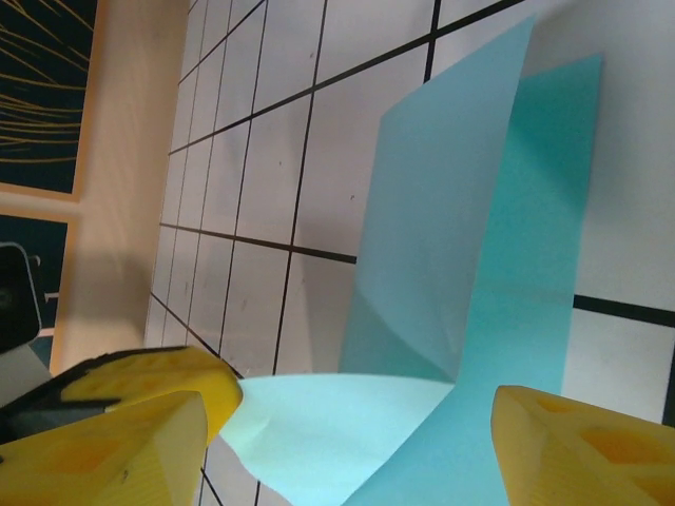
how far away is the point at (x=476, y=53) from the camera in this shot 152 millimetres.
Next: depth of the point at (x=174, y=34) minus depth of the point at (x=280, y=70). 356 millimetres.
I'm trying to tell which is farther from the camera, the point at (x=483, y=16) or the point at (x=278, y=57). The point at (x=278, y=57).
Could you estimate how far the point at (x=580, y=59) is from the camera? 123 millimetres.
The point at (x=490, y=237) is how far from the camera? 143 millimetres.
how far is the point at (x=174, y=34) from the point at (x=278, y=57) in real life 464 millimetres.
